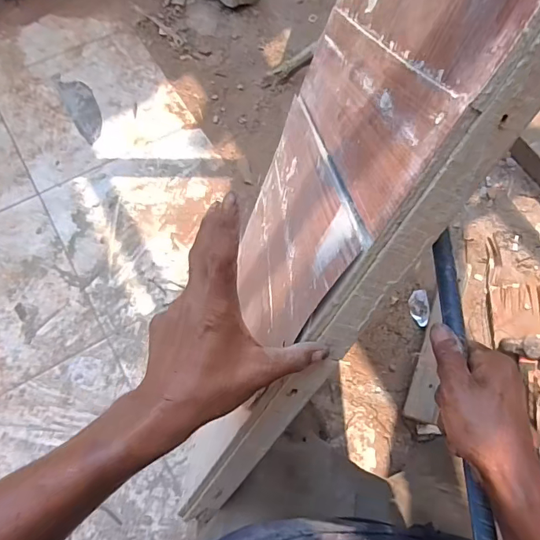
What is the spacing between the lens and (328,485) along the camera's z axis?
1.839 feet

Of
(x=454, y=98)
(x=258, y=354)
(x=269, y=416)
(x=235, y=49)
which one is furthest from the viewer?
(x=235, y=49)

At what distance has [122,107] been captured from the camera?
115.4cm

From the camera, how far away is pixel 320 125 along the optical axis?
1.644 feet

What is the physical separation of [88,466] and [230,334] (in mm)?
125

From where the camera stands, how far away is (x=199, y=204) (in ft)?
3.30

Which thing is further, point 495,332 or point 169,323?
point 495,332

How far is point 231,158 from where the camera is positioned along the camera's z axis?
1055 mm

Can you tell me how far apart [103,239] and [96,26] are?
67.6 cm

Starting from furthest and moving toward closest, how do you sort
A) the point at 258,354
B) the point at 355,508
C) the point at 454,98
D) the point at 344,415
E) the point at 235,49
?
the point at 235,49
the point at 344,415
the point at 355,508
the point at 258,354
the point at 454,98

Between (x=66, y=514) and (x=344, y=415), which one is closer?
(x=66, y=514)

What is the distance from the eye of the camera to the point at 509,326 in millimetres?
785

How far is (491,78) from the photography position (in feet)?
0.82

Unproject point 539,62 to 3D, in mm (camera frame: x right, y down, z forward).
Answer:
(155, -119, 242)

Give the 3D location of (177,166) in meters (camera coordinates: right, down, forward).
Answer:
(-0.207, -0.236, 1.054)

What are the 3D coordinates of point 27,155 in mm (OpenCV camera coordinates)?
(-554, -261, 1099)

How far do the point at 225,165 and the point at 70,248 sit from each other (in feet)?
1.25

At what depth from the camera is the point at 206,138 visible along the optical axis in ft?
3.55

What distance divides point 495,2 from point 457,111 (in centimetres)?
7.0

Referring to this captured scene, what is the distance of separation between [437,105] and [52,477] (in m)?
0.35

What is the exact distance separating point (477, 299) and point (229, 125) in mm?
704

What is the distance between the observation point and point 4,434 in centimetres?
80.3

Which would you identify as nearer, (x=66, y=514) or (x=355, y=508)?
(x=66, y=514)
